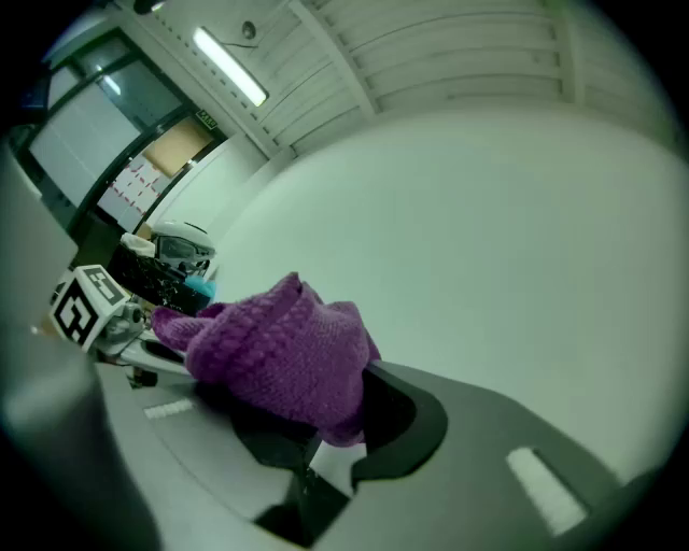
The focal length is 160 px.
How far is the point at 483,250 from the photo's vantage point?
0.214 m

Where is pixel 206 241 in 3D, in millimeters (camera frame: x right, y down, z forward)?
(-897, -211, 853)

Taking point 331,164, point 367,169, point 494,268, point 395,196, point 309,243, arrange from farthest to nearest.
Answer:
point 331,164 → point 367,169 → point 309,243 → point 395,196 → point 494,268

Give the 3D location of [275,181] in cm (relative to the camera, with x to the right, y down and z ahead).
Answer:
(-79.2, -104.8, 160.7)

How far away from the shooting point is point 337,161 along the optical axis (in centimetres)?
81.7

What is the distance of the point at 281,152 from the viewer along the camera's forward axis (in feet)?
6.476

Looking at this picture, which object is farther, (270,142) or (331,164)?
(270,142)

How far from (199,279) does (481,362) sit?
3.663 feet

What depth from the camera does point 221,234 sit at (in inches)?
61.37

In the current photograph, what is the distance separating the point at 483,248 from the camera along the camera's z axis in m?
0.215

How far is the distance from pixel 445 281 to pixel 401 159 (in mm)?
501

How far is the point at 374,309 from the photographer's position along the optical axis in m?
0.267

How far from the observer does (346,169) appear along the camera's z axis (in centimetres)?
68.5

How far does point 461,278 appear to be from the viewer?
0.215 m

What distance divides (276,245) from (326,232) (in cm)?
26.2

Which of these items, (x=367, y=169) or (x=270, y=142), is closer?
(x=367, y=169)

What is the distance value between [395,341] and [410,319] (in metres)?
0.040

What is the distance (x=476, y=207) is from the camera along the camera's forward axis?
25.5 cm

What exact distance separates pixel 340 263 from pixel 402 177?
327 millimetres

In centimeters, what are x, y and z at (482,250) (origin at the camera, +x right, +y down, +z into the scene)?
(22.1, -3.9, 21.5)

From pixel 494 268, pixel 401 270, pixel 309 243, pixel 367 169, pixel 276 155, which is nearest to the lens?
pixel 494 268

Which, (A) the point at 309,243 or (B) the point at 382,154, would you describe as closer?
(A) the point at 309,243

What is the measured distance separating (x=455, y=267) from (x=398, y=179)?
0.343 m
